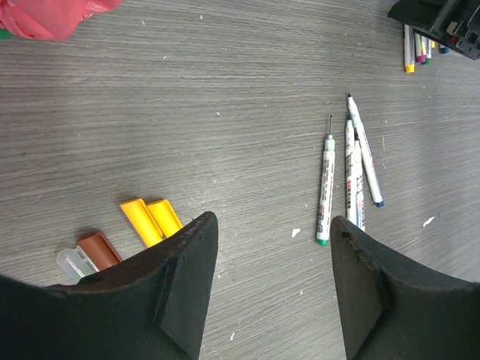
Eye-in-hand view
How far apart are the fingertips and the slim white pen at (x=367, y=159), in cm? 22.1 cm
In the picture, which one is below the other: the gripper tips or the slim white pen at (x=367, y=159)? the gripper tips
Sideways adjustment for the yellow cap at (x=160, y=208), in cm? 7.9 cm to the left
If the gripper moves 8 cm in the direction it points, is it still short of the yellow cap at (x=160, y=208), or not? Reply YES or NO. NO
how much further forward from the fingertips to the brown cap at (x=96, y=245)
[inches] 0.7 in
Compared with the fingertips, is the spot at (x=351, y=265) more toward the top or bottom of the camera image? bottom
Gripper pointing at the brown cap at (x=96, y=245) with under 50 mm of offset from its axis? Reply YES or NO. NO
